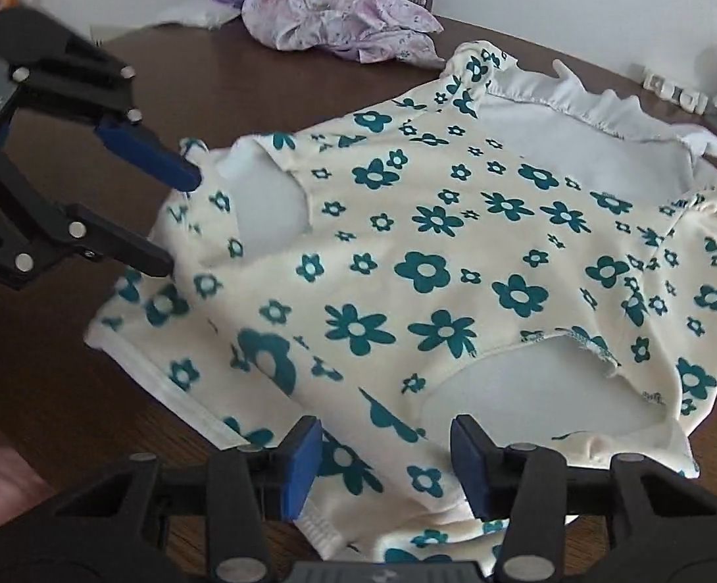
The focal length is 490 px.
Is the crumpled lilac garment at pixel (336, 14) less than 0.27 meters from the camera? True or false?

False.

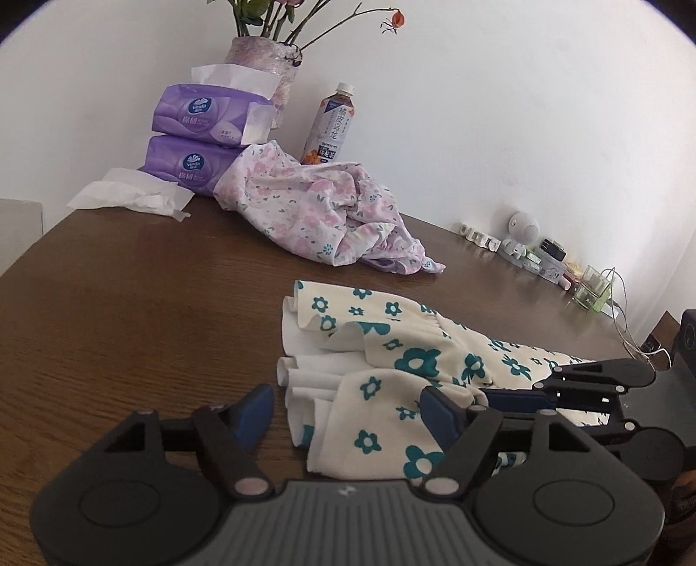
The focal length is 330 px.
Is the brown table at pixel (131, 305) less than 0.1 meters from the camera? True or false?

False.

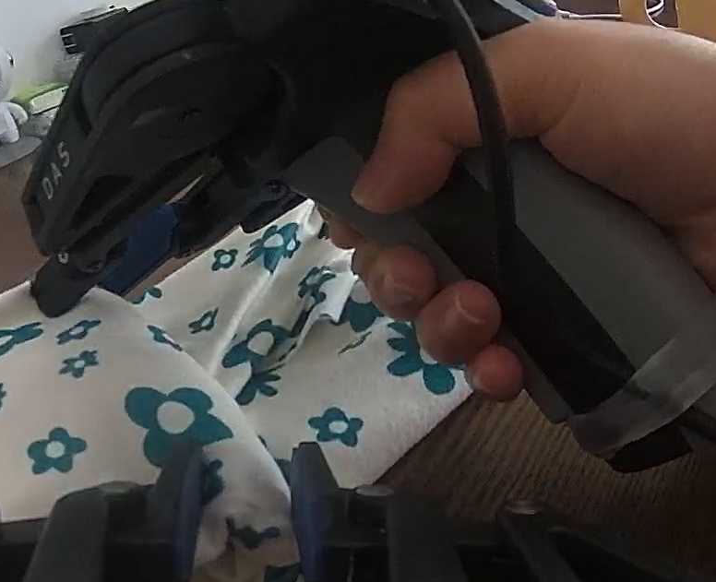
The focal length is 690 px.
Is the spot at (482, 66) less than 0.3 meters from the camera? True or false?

True.

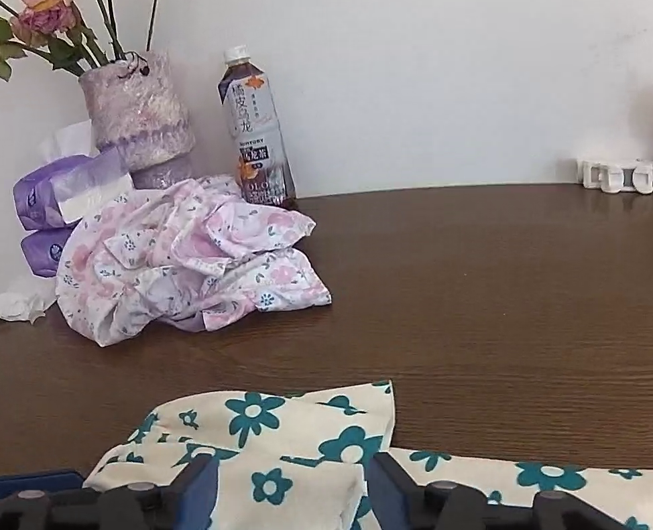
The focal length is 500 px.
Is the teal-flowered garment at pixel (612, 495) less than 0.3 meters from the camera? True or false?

True.

